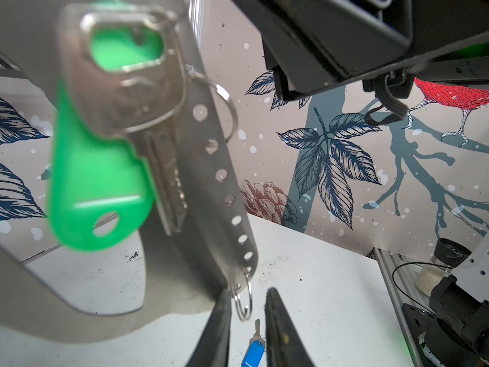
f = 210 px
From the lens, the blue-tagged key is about 32.6 cm away.
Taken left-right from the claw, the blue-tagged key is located 1.3 cm to the right.
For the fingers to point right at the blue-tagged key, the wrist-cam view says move down.
